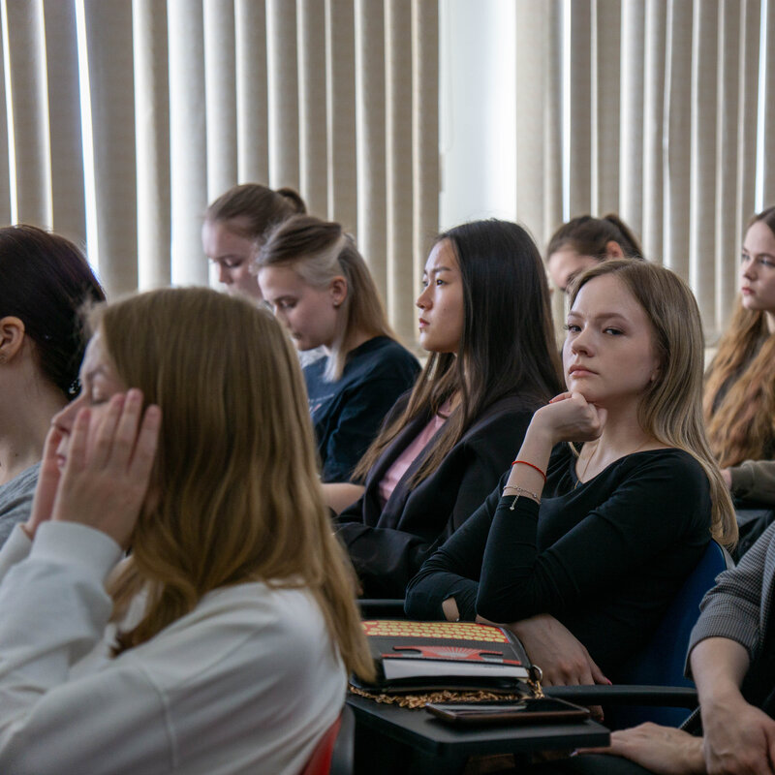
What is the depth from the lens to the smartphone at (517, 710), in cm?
268.3
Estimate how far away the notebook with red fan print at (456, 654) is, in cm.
282.6
